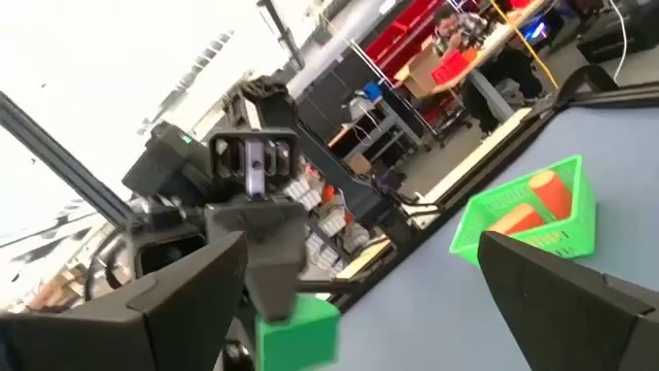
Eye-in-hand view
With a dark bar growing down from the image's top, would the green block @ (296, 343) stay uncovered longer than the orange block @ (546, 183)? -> Yes.
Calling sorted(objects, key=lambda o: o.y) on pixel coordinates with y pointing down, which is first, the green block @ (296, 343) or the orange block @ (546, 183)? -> The orange block.
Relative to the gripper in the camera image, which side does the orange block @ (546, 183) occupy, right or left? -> Right.
